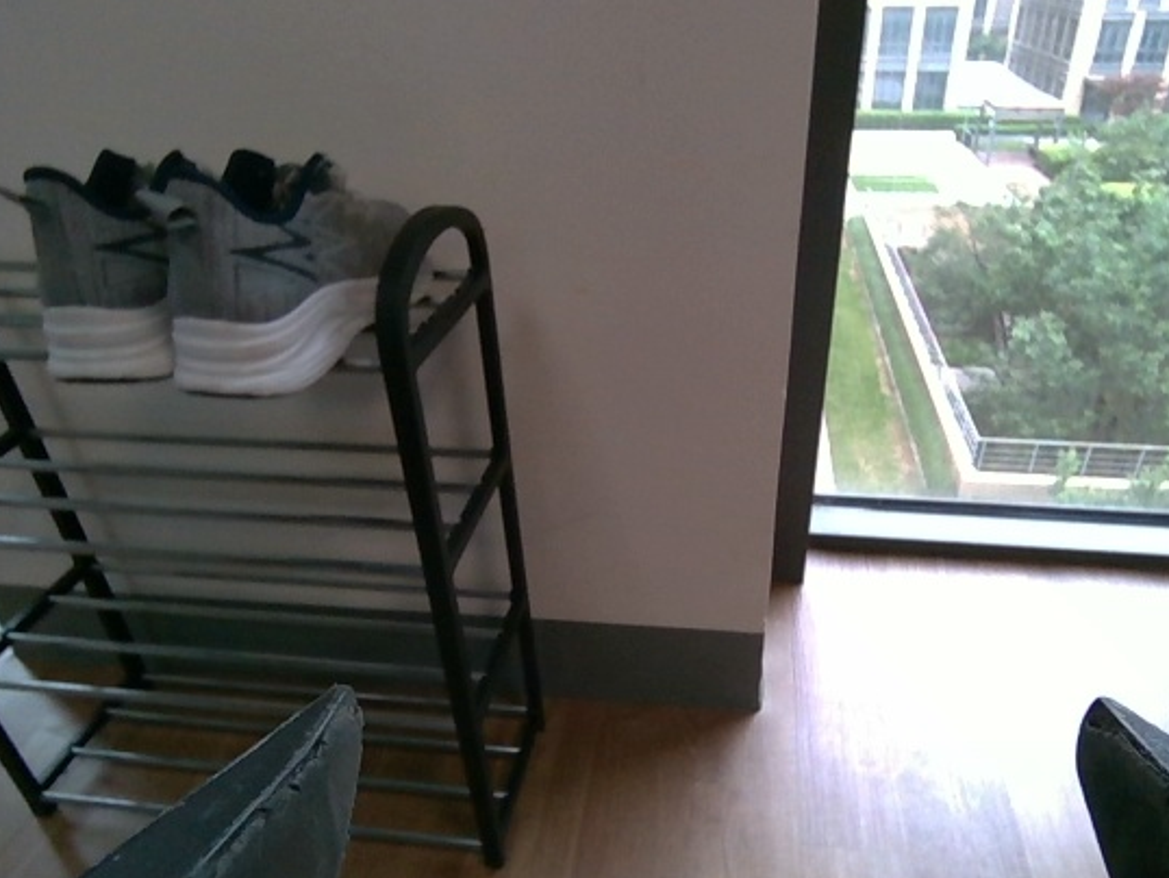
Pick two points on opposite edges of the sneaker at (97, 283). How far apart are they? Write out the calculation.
Physical size ≈ 11.8 cm
Edges: (73, 178), (119, 379)
Apparent size = √((119 - 73)² + (379 - 178)²) = 206 px
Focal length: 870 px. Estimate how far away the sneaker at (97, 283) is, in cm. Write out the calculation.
Distance = focal length · physical size / apparent size = 870 · 11.8 / 206 = 49.8 cm
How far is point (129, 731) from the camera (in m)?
0.947
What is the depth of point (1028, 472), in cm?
124.0
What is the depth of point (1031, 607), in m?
1.157
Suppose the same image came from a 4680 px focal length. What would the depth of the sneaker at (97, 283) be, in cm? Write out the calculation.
Distance = focal length · physical size / apparent size = 4680 · 11.8 / 206 = 268.1 cm
